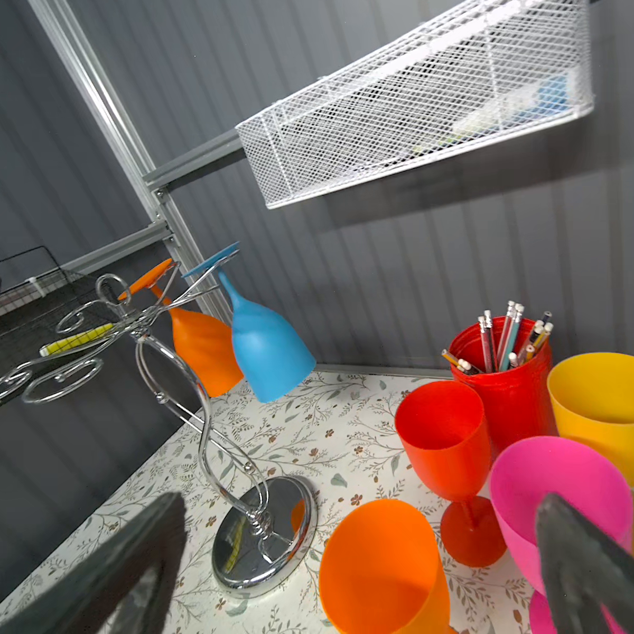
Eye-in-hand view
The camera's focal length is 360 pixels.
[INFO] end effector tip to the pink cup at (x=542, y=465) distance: 23.6 cm
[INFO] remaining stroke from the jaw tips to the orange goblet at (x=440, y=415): 22.1 cm
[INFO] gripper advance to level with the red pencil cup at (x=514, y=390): 22.8 cm
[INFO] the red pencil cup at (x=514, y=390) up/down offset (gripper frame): 14.7 cm down
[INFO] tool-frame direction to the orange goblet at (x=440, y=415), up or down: Down
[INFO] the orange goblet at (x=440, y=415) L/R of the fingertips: Right
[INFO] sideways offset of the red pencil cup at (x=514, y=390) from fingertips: 16.2 cm to the right
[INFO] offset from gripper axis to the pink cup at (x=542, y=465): 14.3 cm to the right, then 13.6 cm down
